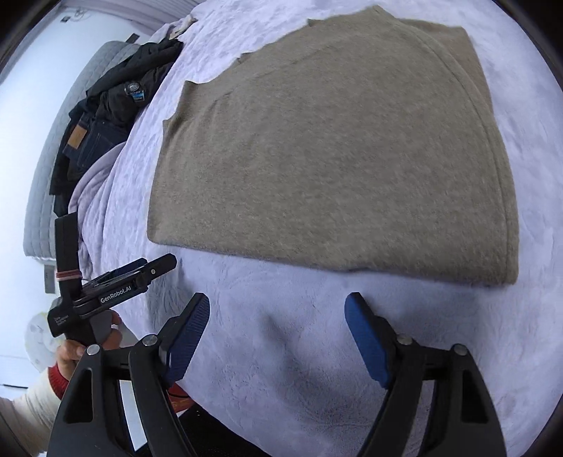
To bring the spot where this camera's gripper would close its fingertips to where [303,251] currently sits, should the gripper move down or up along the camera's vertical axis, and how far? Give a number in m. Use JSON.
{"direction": "up", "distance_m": 0.028}

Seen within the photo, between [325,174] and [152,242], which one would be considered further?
[152,242]

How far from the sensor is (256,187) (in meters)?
0.179

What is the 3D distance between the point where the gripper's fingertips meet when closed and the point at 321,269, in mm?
32

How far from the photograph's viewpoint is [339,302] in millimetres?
124

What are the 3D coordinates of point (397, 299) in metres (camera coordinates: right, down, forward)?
(0.067, 0.034, 0.103)

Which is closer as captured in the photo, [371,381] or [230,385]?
[371,381]

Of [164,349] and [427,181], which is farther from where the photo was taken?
[427,181]

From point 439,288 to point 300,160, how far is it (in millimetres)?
131

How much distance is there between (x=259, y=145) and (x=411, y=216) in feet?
0.472

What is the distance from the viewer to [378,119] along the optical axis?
0.411ft

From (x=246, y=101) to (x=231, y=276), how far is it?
0.196 meters

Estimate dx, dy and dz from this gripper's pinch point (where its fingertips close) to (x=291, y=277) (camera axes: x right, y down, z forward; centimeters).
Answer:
(0.9, -1.0, 1.6)

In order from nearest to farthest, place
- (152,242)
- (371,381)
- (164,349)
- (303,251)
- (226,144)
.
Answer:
(164,349)
(371,381)
(303,251)
(226,144)
(152,242)

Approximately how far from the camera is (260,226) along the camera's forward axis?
0.168 meters

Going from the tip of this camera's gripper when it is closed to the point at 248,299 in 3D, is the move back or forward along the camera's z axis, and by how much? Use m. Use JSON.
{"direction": "forward", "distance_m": 0.035}

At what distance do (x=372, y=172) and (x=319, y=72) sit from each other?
12.4 cm

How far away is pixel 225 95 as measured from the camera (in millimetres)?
242

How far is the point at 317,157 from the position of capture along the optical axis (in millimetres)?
149

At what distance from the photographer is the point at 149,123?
0.452 m

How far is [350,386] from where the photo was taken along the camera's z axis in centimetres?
10.7

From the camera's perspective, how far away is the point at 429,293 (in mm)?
93

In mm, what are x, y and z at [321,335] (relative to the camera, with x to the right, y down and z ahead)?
(28, 62, 127)

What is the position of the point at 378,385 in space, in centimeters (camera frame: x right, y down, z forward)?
(6.1, 8.9, 9.6)

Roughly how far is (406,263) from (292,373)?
0.354 ft

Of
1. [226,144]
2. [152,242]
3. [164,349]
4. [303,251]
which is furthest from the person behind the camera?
[152,242]

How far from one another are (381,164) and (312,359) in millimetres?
136
